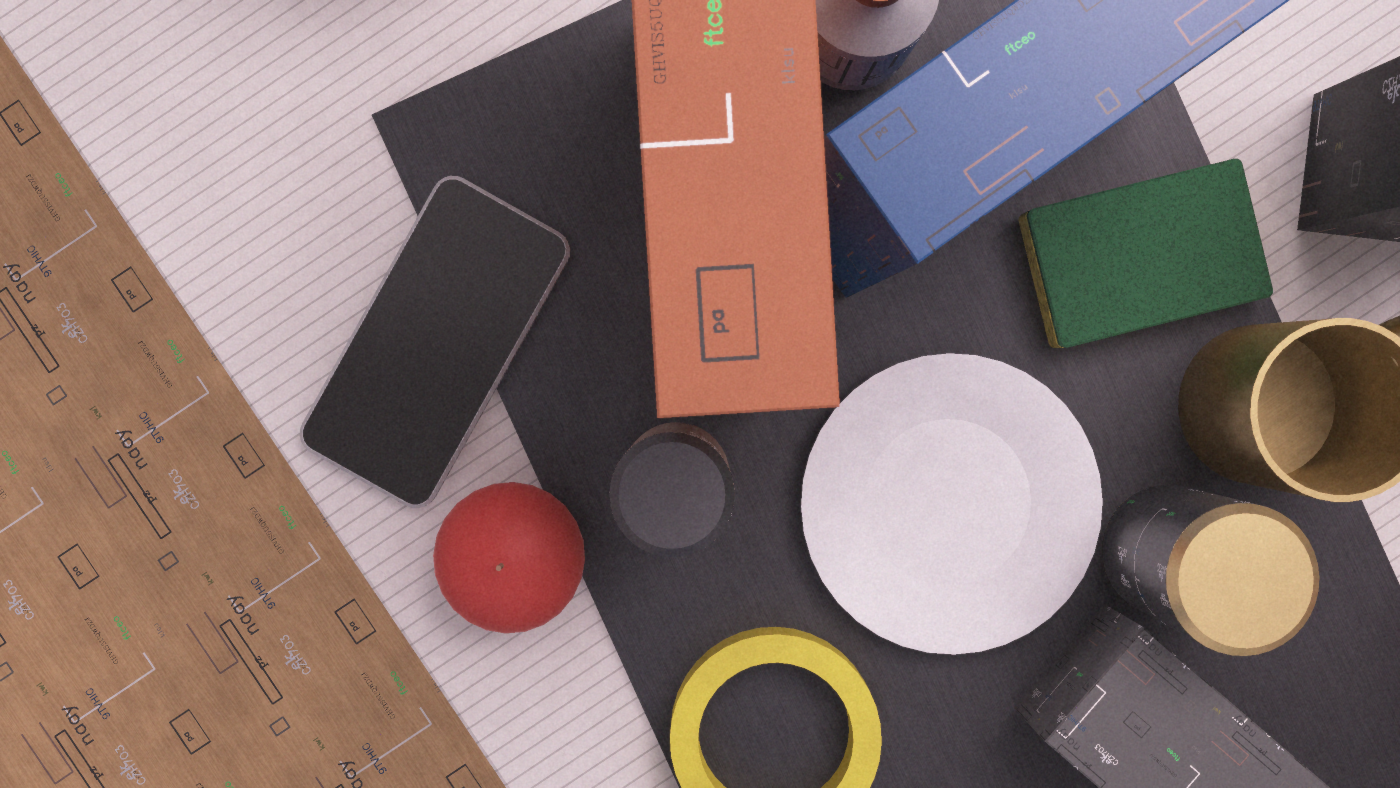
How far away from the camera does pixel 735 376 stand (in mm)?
499

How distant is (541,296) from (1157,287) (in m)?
0.301

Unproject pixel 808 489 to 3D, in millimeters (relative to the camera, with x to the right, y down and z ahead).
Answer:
(53, 47, 812)

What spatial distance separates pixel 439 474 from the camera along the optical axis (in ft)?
2.692

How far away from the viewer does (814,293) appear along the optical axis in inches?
19.64

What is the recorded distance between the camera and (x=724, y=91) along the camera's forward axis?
0.498 m

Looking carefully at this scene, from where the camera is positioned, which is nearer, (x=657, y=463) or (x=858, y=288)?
(x=657, y=463)

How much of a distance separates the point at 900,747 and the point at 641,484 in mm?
232

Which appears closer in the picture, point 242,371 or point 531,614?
point 531,614

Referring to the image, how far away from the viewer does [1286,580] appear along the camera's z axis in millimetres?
707

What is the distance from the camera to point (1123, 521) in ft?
2.629

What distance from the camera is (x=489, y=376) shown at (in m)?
0.820

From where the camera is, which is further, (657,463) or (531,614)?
(531,614)

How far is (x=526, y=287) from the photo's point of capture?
81.9 centimetres

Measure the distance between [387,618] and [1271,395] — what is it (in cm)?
106.1

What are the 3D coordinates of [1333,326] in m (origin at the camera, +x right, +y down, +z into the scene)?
(0.284, -0.030, 0.740)

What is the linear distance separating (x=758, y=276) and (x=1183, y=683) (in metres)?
0.368
